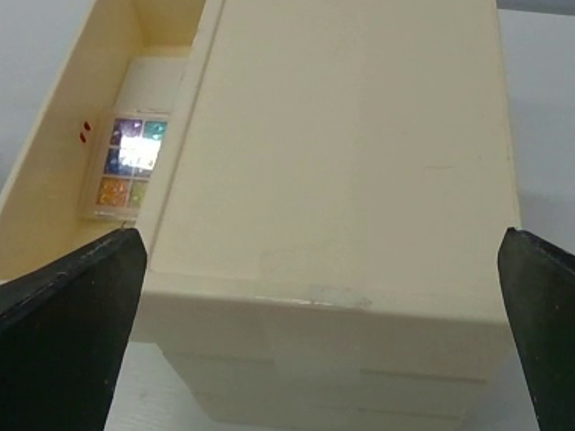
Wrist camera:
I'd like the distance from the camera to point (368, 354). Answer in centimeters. 27.9 cm
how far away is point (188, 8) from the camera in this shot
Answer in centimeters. 38.6 cm
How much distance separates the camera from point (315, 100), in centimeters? 29.7 cm
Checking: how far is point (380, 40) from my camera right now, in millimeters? 315 mm
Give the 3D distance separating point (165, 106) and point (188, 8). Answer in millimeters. 71 mm
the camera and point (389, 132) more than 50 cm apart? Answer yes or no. no
